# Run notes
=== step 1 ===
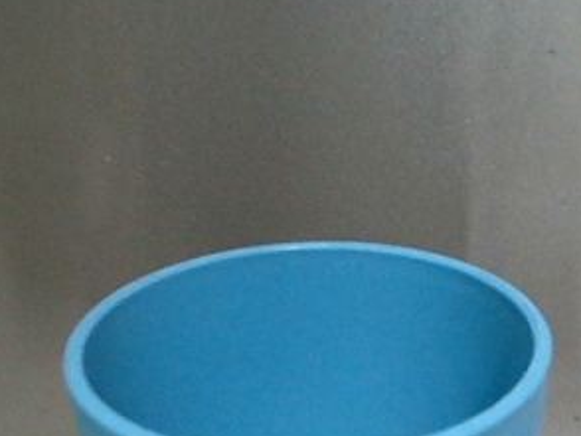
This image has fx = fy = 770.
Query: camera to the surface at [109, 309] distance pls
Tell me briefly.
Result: The depth of the surface at [109, 309] is 140 millimetres.
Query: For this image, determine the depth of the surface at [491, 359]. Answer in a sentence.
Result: From the look of it, the surface at [491, 359] is 145 millimetres from the camera.
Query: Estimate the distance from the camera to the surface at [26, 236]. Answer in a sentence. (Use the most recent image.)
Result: The estimated depth of the surface at [26, 236] from the camera is 200 millimetres.
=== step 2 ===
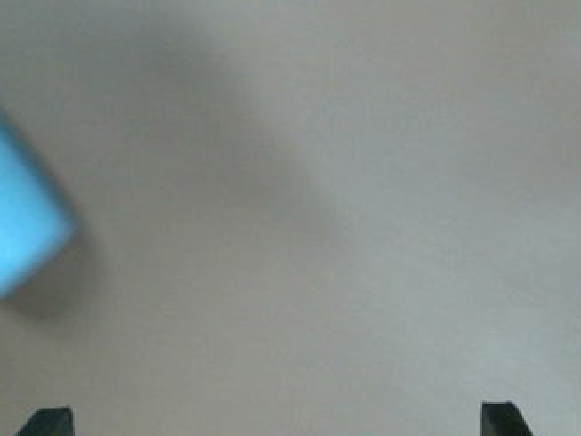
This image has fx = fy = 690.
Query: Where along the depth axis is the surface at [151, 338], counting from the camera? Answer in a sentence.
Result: The camera is separated from the surface at [151, 338] by 379 millimetres.
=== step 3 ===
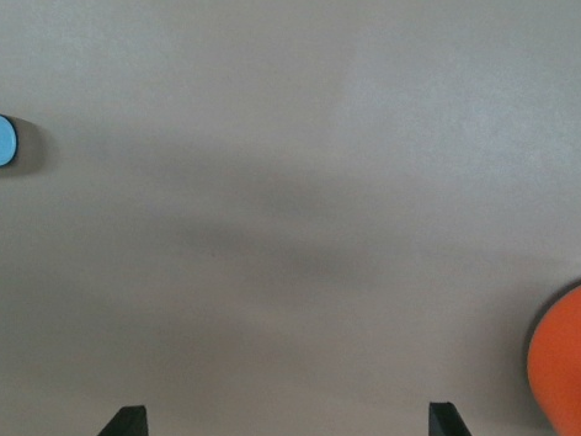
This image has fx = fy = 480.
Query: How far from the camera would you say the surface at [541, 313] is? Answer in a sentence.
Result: The range from the camera to the surface at [541, 313] is 466 millimetres.
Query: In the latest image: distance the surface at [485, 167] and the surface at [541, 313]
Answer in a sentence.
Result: Between the surface at [485, 167] and the surface at [541, 313], the distance is 161 millimetres.
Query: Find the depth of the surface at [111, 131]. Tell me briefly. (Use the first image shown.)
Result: The scene depth at the surface at [111, 131] is 197 millimetres.
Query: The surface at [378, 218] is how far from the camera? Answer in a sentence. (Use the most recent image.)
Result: The image puts the surface at [378, 218] at a depth of 487 millimetres.
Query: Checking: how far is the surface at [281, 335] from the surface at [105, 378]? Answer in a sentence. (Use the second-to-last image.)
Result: A string stretched from the surface at [281, 335] to the surface at [105, 378] would measure 97 millimetres.
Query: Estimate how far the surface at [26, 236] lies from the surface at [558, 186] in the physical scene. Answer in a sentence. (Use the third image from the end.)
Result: A straight line from the surface at [558, 186] to the surface at [26, 236] would be 133 millimetres long.
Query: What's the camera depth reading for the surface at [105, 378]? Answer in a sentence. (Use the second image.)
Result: Measured from the camera, the surface at [105, 378] is 382 millimetres away.
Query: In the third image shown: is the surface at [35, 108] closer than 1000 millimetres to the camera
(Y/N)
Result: Y
